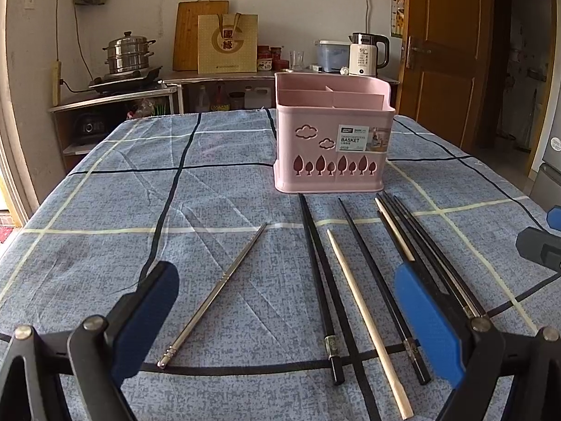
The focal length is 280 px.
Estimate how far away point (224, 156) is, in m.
0.446
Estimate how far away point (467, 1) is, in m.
1.206
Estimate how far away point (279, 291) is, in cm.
21.8
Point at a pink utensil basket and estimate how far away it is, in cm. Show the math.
Pixel: (333, 132)
Opposite edges: (277, 132), (390, 134)
Apparent size = √((390 - 277)² + (134 - 132)²) = 113 px
Actual size ≈ 14.0 cm
Distance from the camera = focal length · actual size / apparent size = 280 · 14.0 / 113 = 34.7 cm
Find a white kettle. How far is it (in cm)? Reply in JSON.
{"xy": [364, 51], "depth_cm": 125.4}
